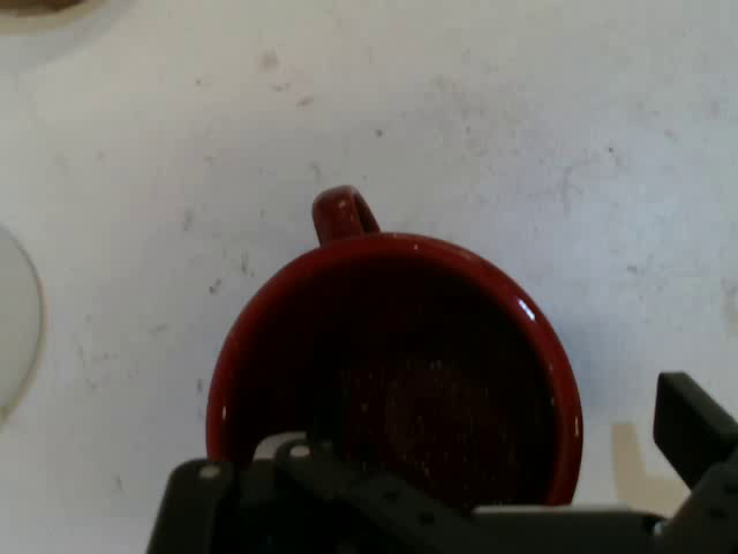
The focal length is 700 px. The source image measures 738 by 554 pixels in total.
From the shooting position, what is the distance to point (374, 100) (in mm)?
290

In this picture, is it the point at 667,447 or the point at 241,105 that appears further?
the point at 241,105

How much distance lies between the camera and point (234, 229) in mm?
296

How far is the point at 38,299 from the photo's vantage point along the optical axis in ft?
1.021

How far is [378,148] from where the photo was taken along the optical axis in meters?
0.286

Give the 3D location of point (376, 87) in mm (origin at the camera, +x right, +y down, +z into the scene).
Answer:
(3, -79, 290)

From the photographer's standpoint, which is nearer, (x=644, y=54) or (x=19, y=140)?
(x=644, y=54)

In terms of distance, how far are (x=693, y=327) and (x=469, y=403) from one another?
0.268 feet

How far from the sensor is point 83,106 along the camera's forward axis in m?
0.325

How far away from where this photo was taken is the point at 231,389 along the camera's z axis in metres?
0.192

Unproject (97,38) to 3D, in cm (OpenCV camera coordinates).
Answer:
(-12.7, -11.2, 33.0)

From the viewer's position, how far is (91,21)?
1.090 ft

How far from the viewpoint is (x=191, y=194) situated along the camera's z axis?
30.4 centimetres

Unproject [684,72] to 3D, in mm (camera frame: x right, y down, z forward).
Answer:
(116, -75, 260)

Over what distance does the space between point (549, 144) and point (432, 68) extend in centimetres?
5.8

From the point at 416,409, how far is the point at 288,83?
148 millimetres

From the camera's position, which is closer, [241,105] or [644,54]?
[644,54]

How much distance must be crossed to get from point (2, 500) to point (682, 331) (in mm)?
283

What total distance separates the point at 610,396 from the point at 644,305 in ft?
0.113

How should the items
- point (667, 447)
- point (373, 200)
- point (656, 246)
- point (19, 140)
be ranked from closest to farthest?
1. point (667, 447)
2. point (656, 246)
3. point (373, 200)
4. point (19, 140)

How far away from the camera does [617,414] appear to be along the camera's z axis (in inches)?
9.70

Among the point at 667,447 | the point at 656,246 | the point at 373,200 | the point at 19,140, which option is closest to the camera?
the point at 667,447
